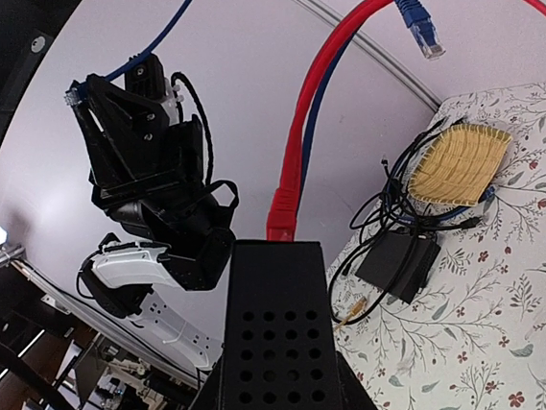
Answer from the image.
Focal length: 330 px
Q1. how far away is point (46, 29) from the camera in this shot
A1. 90.3 inches.

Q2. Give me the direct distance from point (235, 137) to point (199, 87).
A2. 5.9 inches.

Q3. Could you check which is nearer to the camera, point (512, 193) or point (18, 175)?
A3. Point (512, 193).

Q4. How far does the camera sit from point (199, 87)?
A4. 28.7 inches.

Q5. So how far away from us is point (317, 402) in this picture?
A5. 2.3 inches.

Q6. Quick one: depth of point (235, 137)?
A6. 29.9 inches.

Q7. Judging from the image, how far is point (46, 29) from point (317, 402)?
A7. 140.1 inches.

